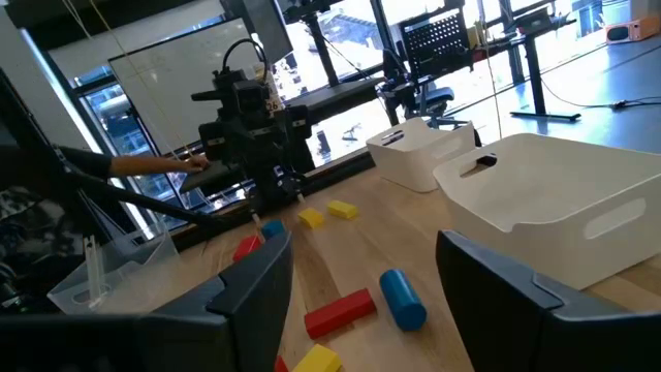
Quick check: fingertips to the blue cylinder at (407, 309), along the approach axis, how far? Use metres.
0.155 metres
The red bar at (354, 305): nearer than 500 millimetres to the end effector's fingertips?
yes
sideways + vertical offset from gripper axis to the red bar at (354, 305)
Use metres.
0.007 metres to the right, then 0.187 metres down
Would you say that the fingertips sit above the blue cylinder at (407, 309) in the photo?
yes
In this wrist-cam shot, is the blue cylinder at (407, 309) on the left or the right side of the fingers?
right
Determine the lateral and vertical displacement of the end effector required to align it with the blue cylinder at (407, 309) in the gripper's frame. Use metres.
0.054 metres to the right, then 0.160 metres down
